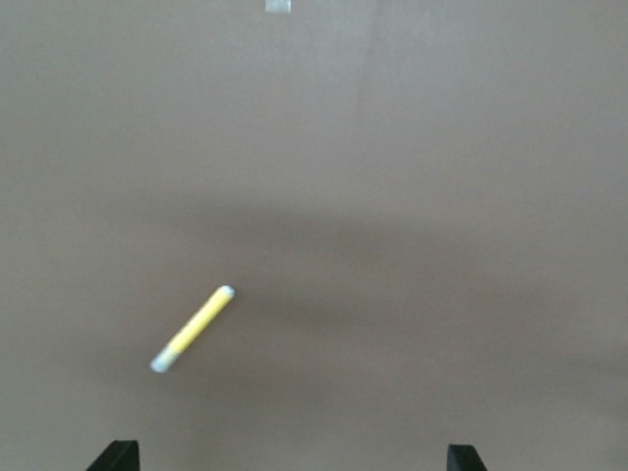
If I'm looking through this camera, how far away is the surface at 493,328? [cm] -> Maybe 56.1 centimeters.
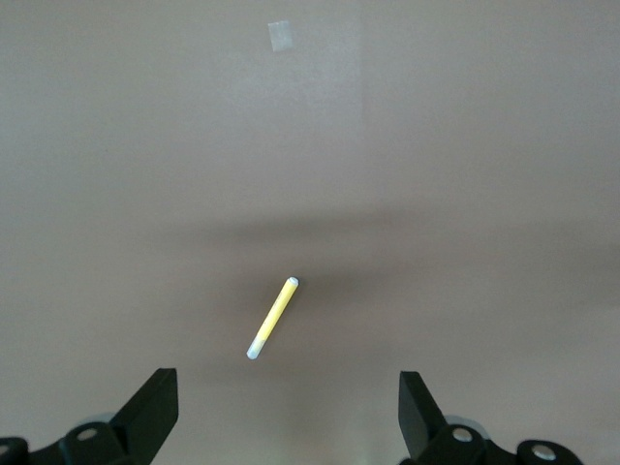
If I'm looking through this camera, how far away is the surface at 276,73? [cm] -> Maybe 44.1 centimeters.
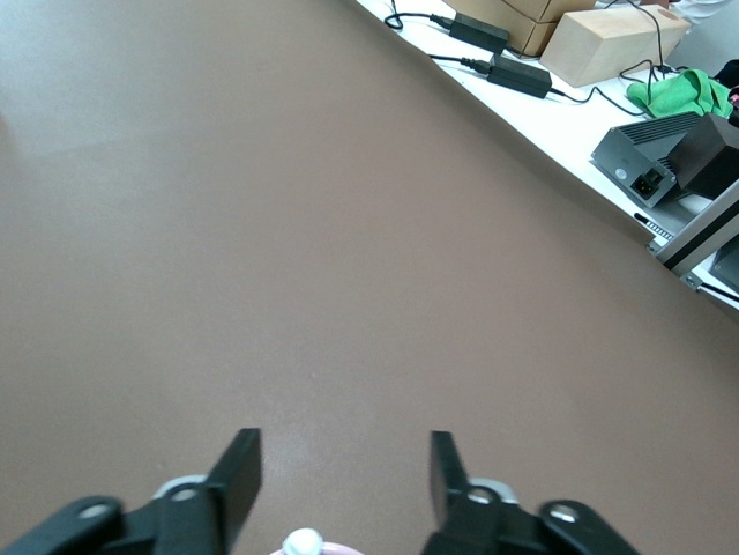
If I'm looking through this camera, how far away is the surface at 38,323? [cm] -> Maybe 31.5 centimeters.
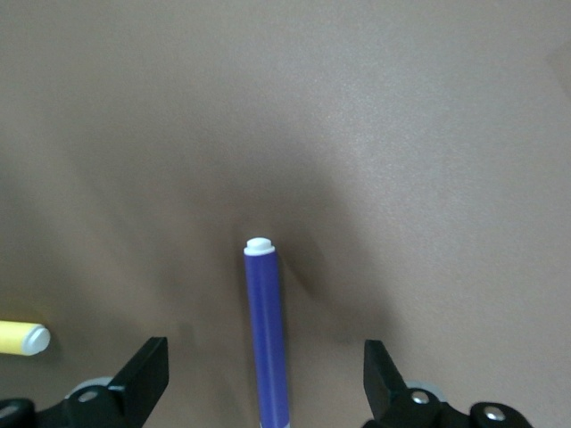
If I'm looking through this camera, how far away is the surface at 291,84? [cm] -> Maybe 15.8 centimeters.
